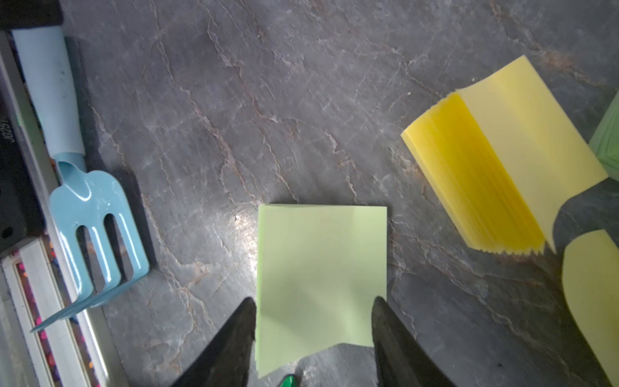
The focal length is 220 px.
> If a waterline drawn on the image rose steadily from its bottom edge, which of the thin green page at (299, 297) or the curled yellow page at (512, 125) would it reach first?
The thin green page
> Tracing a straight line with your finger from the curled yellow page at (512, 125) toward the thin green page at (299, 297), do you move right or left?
Left
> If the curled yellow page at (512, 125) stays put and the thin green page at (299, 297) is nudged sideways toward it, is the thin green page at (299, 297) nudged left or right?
Right
